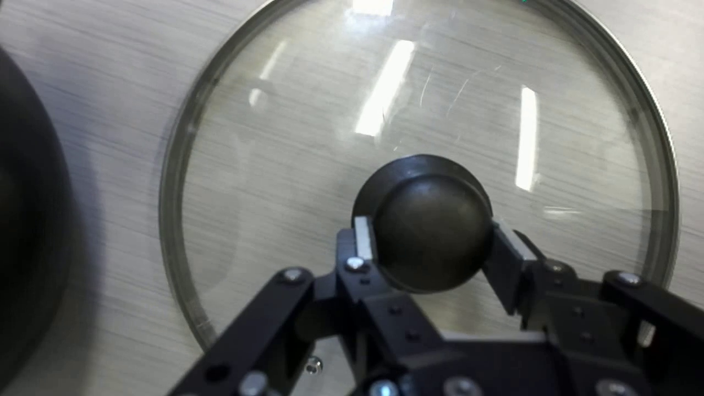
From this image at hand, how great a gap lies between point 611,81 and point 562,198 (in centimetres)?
6.4

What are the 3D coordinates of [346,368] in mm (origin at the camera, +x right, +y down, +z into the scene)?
(-3, 91, 217)

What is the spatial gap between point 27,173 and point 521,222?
230mm

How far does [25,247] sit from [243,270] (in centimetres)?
9.5

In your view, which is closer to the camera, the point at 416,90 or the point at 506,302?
the point at 506,302

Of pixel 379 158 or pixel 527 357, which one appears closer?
pixel 527 357

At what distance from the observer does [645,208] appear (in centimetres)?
21.0

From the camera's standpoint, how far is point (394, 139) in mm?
211

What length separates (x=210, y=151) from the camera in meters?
0.213

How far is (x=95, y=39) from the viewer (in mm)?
213

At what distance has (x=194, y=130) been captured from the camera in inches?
8.33

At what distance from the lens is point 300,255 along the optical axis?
21.4 cm

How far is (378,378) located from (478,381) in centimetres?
2.2

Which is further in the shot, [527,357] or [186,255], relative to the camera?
[186,255]

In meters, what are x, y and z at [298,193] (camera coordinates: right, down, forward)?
(-0.029, -0.003, 0.212)

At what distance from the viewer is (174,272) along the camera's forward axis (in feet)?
0.692

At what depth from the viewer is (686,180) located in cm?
20.9

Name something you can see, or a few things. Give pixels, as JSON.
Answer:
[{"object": "glass lid", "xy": [415, 144]}]
